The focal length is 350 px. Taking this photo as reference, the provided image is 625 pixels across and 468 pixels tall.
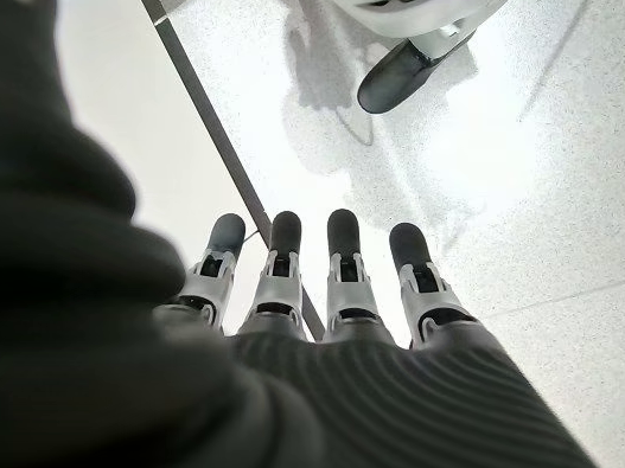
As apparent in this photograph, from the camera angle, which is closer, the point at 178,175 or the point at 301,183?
the point at 178,175

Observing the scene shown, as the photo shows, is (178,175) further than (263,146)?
No

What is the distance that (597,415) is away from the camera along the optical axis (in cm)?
58.8

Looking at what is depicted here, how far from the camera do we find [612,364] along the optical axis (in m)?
0.559

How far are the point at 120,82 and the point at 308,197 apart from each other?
32.6cm

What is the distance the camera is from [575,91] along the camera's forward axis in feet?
1.584

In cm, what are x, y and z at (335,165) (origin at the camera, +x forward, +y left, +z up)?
(59.5, -3.7, 11.7)

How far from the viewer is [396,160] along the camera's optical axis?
570mm

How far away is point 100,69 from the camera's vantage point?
0.395 metres

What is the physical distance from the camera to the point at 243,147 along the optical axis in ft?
2.017

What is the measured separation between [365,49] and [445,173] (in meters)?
0.224

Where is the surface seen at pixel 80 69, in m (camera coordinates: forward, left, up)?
(0.369, 0.256, 0.182)

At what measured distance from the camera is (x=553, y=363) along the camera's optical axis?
586 millimetres

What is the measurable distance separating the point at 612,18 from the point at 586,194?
22.3cm

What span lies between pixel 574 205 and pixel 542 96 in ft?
0.511

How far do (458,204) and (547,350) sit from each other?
269mm

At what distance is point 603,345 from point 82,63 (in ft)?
2.606

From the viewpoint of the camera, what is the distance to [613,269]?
0.523 m

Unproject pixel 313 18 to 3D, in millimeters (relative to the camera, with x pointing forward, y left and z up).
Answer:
(544, -1, 335)

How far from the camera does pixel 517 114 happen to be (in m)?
0.506
